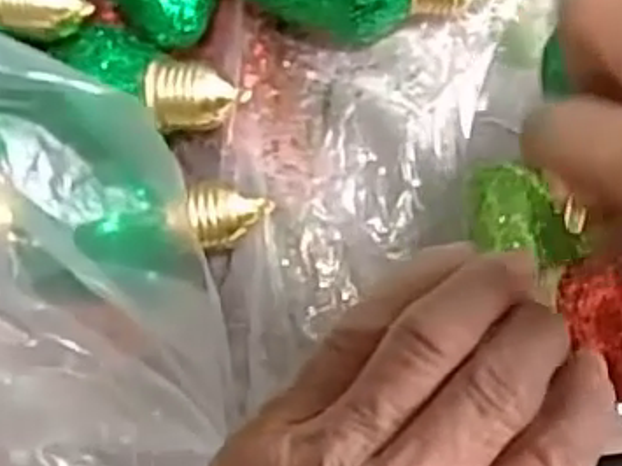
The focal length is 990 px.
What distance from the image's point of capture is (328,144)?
403 millimetres

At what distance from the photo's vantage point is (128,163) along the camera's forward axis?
12.77 inches

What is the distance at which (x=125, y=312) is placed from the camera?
35.4 cm

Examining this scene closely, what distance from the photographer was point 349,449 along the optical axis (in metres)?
0.199

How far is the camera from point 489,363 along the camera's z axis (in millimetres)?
201

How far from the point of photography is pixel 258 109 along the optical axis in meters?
0.409

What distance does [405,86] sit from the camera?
40.9 centimetres
